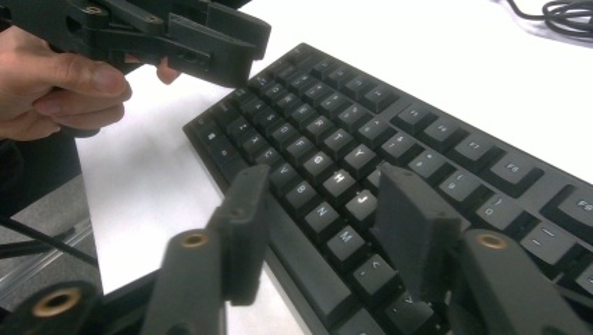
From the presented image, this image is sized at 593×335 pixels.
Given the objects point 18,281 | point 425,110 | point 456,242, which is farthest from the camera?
point 18,281

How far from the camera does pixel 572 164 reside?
152 millimetres

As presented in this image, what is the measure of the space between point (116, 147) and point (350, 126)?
225 millimetres

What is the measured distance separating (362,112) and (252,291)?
138 mm

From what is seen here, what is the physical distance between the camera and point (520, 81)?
193mm

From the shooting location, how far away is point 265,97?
0.232 m

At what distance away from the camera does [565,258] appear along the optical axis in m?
0.110

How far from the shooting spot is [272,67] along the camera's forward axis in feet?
0.828

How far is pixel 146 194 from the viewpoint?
23.3 centimetres

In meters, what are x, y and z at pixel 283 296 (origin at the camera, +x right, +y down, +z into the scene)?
(-0.007, 0.066, 0.155)

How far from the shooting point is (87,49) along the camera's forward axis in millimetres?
130

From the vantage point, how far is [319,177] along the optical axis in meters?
0.169

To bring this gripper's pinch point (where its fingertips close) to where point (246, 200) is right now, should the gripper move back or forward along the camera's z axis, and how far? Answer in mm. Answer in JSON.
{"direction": "back", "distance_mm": 32}

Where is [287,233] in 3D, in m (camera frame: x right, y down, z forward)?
(-0.004, 0.034, 0.155)

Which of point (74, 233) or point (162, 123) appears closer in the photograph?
point (162, 123)

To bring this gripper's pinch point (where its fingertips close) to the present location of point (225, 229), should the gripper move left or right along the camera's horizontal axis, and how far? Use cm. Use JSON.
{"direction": "left", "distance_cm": 2.5}

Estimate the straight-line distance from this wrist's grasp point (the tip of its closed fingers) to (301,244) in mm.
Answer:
49

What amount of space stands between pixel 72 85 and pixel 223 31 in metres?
0.094

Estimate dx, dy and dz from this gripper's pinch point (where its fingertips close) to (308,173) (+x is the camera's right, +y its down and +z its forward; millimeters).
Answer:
(-2, -3, 61)

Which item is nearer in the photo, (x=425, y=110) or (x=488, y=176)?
(x=488, y=176)

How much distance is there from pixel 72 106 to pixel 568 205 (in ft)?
0.889

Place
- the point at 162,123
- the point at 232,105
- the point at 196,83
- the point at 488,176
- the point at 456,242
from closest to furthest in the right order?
the point at 456,242
the point at 488,176
the point at 232,105
the point at 162,123
the point at 196,83

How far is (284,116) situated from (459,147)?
0.368ft

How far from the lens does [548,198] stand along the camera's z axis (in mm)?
127

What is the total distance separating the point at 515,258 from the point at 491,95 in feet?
0.558

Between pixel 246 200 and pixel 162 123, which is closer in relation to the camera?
pixel 246 200

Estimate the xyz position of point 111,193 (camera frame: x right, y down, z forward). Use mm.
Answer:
(-150, 21, 246)
